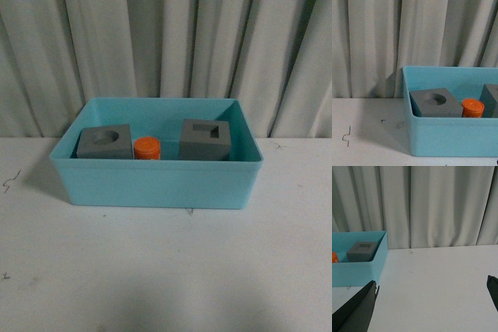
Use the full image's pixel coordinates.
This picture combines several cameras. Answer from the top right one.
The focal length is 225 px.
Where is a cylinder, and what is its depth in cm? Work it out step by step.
Position in the image: (472, 107)
Endpoints: (463, 107), (484, 107)
Size in pixels = 484 - 463 = 21 px
Physical size ≈ 4.1 cm
Distance from the camera = focal length × physical size / size in pixels = 225 × 4.1 / 21 = 43.9 cm
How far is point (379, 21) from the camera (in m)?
0.52
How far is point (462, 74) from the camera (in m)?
0.59
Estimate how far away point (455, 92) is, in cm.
62.2
